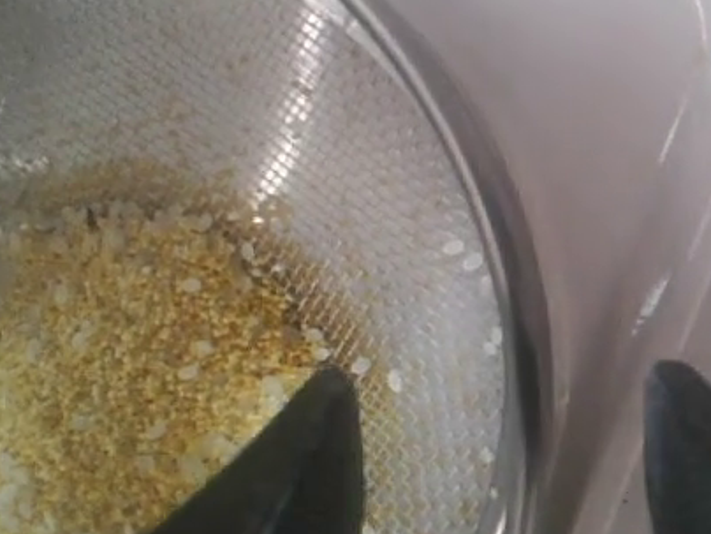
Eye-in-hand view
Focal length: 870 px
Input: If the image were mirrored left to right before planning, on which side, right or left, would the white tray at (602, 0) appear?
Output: left
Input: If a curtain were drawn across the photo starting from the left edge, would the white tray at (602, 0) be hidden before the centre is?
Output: no
